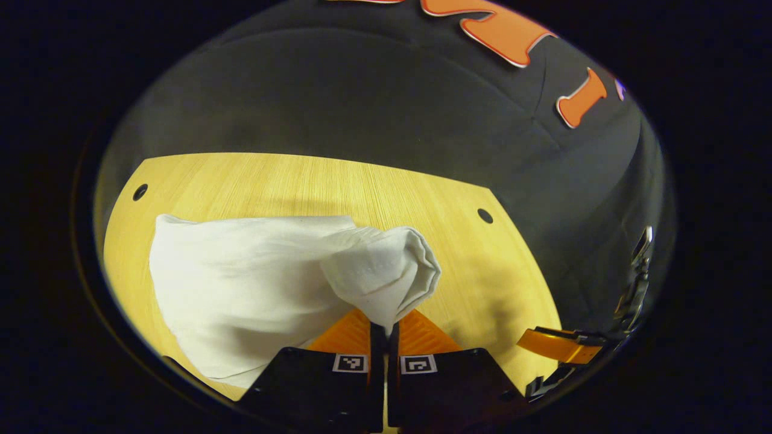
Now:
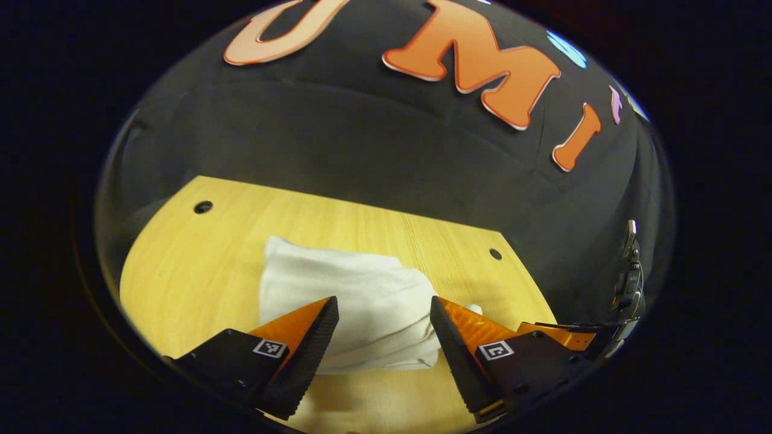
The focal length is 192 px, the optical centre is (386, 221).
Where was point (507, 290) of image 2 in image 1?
[499, 263]
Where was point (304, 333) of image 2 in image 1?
on the gripper
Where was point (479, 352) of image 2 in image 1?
on the gripper
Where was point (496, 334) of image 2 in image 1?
on the gripper
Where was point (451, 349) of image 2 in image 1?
on the gripper
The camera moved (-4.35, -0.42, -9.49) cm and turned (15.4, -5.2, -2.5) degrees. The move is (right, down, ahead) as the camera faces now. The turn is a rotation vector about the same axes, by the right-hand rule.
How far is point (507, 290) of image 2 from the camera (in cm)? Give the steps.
In image 1: (499, 263)
Lens distortion: too large to triangulate
Estimated depth ≈ 33.6 cm
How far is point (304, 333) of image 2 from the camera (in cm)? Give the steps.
In image 1: it moves with the camera, so can't triangulate
Estimated depth ≈ 7.7 cm
